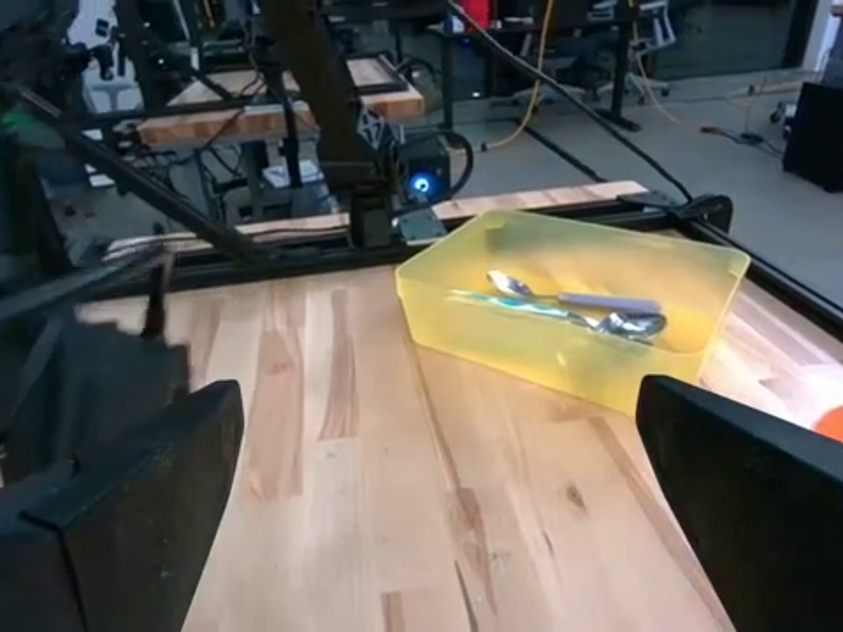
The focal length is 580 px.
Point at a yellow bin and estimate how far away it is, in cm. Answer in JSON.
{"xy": [564, 255], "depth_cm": 59.1}
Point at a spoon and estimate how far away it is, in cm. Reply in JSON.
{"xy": [510, 287], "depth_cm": 56.9}
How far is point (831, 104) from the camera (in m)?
2.936
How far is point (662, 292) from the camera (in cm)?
52.8
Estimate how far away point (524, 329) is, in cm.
43.5
